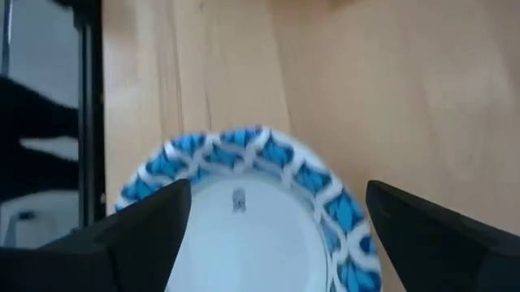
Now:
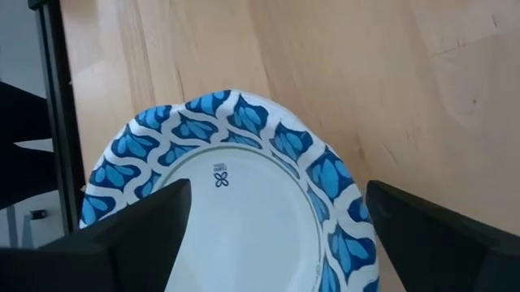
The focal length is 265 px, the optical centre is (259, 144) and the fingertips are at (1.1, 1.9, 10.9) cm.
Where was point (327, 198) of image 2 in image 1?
[340, 230]
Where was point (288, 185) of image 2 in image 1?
[303, 218]
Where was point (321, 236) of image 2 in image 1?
[330, 265]
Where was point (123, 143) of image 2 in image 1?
[157, 164]
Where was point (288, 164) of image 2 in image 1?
[304, 197]
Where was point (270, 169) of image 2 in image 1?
[287, 201]
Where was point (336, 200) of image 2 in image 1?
[349, 235]
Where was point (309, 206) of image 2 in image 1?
[321, 239]
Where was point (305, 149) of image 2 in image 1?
[324, 186]
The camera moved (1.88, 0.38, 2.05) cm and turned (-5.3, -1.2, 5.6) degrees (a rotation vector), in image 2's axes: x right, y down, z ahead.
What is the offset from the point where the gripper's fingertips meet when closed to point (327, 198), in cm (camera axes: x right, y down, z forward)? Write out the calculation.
Same point in image 1: (340, 230)
Lens distortion: small
Corrected for the turn = (340, 230) rotated by (5.3, 1.2, -5.6) degrees = (351, 196)
Disparity in x = 351 − 327 = 24 px
Pixels from centre = 351 − 259 = 92 px
Depth = (focal length × move right − pixels from centre × move ahead) / disparity = (265 × 1.88 − 92 × 2.05) / 24 = (498.2 − 188.6) / 24 = 309.6 / 24 = 12.9 cm
Right of the camera = (x − centre x) × depth / focal length = (327 − 259) × 12.9 / 265 = 3.3 cm
Down from the camera = (y − centre y) × depth / focal length = (198 − 144) × 12.9 / 265 = 2.6 cm
From the fingertips = (right, down, depth) − fingertips = (3.3, 2.6, 12.9) − (1.1, 1.9, 10.9) = (2.2, 0.7, 2.0) cm
Between the fingers? no
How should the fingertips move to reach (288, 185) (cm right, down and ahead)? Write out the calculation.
Same point in image 1: (303, 218)
Lens distortion: small
Corrected for the turn = (303, 218) rotated by (5.3, 1.2, -5.6) degrees = (313, 188)
Disparity in x = 313 − 288 = 25 px
Pixels from centre = 313 − 259 = 54 px
Depth = (focal length × move right − pixels from centre × move ahead) / disparity = (265 × 1.88 − 54 × 2.05) / 25 = (498.2 − 110.7) / 25 = 387.5 / 25 = 15.5 cm
Right of the camera = (x − centre x) × depth / focal length = (288 − 259) × 15.5 / 265 = 1.7 cm
Down from the camera = (y − centre y) × depth / focal length = (185 − 144) × 15.5 / 265 = 2.4 cm
From the fingertips = (right, down, depth) − fingertips = (1.7, 2.4, 15.5) − (1.1, 1.9, 10.9) = (0.6, 0.5, 4.6) cm
Between the fingers? no
